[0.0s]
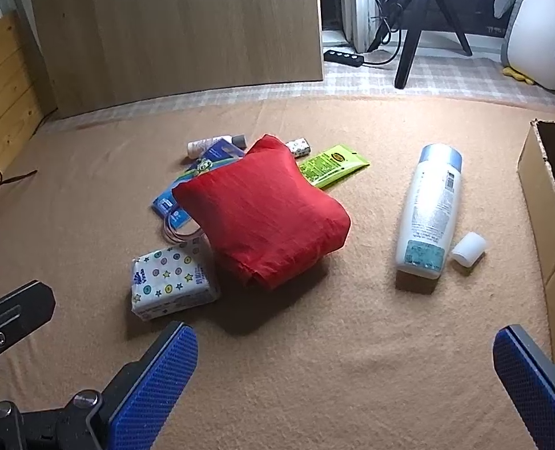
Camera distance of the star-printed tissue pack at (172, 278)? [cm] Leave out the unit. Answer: 28.2
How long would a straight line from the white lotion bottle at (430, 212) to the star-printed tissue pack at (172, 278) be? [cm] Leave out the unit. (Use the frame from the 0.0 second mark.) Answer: 22.2
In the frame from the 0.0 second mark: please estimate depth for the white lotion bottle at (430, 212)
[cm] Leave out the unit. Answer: 27.3
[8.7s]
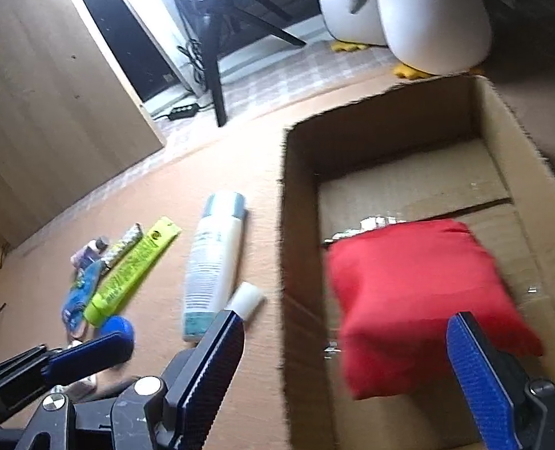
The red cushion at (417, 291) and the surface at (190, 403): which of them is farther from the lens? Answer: red cushion at (417, 291)
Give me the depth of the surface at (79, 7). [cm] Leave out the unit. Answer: 38.2
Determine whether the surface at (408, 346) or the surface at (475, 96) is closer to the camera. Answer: surface at (408, 346)
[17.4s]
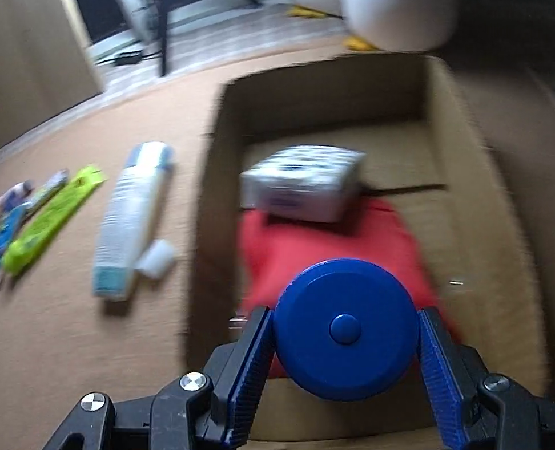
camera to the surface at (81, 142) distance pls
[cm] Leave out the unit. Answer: 40.6
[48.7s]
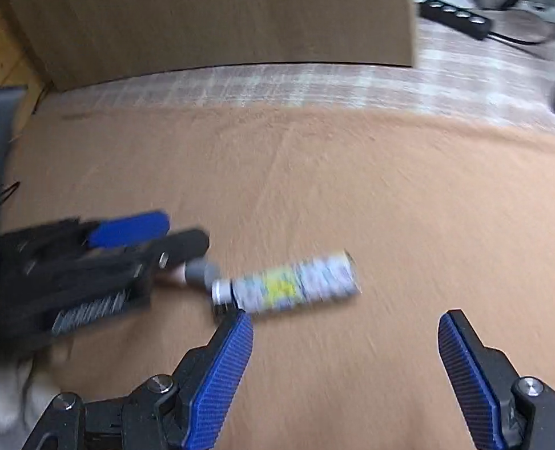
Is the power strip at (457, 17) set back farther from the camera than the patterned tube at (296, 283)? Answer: yes
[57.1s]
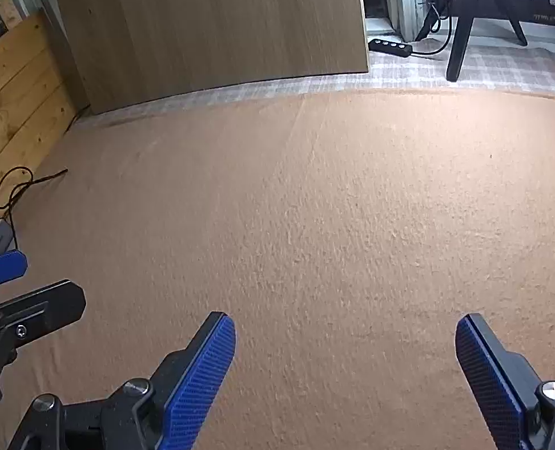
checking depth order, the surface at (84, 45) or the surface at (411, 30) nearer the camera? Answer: surface at (411, 30)
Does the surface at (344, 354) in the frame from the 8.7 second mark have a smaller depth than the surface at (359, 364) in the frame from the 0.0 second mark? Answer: yes
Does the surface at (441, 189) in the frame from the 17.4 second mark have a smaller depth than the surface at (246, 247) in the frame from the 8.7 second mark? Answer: yes
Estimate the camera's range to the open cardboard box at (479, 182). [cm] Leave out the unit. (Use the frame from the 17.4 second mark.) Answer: 18.8
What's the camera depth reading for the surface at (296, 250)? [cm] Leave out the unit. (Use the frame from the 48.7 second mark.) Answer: 20.7
